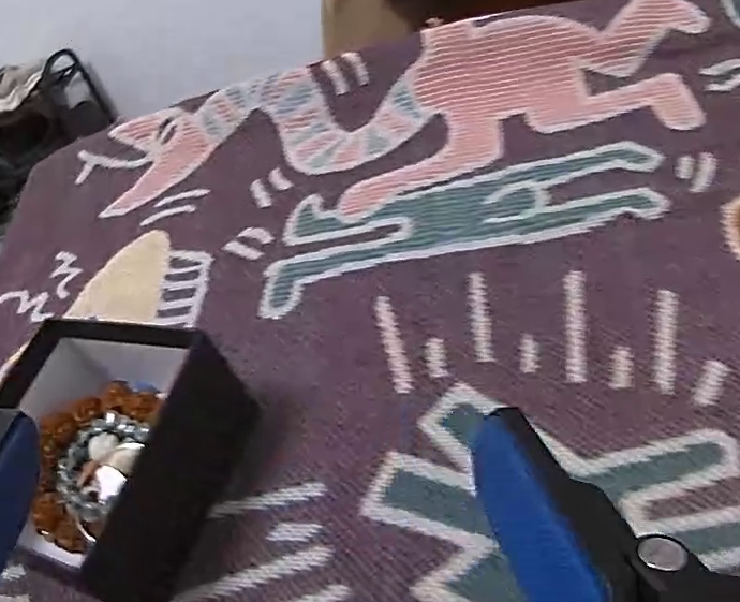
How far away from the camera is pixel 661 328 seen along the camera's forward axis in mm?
274

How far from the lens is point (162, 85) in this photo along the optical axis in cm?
182.0

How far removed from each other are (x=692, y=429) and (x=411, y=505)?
117 millimetres

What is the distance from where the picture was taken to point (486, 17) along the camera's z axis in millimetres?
417

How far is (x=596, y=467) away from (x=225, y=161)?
0.341 meters

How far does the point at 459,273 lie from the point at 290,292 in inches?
3.64

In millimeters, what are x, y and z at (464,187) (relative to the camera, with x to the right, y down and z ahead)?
(55, -64, 375)

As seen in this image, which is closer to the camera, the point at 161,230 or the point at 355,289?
the point at 355,289

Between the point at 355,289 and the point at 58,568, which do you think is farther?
the point at 355,289

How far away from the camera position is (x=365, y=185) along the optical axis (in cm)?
40.3

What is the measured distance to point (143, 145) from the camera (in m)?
0.495

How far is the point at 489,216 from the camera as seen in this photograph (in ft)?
1.153

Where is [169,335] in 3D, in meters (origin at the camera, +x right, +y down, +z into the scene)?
(-0.086, 0.016, 0.278)

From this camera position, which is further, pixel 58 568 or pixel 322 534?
pixel 322 534

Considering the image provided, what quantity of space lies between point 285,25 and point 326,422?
5.314 feet

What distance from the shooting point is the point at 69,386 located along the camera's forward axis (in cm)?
31.6

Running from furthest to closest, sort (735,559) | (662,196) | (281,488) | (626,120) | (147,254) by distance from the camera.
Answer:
(147,254) → (626,120) → (662,196) → (281,488) → (735,559)

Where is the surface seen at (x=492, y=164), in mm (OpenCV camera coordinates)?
(73, -78, 379)

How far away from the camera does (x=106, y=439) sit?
28.4 centimetres

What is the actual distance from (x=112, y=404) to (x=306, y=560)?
0.124 meters

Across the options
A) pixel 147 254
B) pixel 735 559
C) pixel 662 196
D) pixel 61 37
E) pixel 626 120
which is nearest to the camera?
pixel 735 559

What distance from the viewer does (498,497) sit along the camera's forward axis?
111 mm

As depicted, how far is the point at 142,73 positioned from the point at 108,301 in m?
1.618
